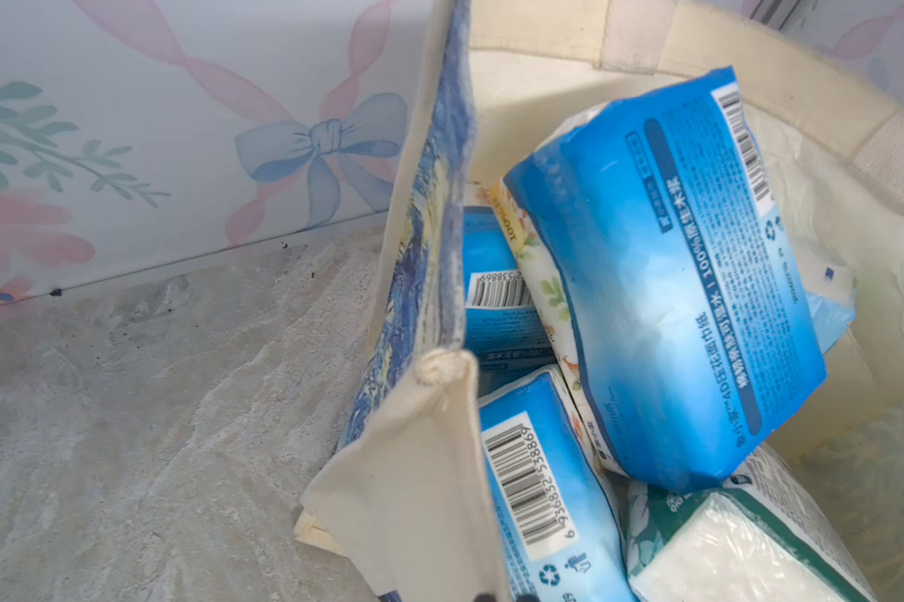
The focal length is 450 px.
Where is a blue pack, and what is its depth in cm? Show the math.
Location: (667, 286)
Edge pixels: (603, 108), (725, 478)
Apparent size = √((725 − 603)² + (478 − 108)²) = 390 px
Physical size ≈ 12.5 cm
Distance from the camera = focal length × physical size / apparent size = 450 × 12.5 / 390 = 14.4 cm
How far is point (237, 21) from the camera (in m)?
0.289
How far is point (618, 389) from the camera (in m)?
0.162
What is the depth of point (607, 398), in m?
0.166
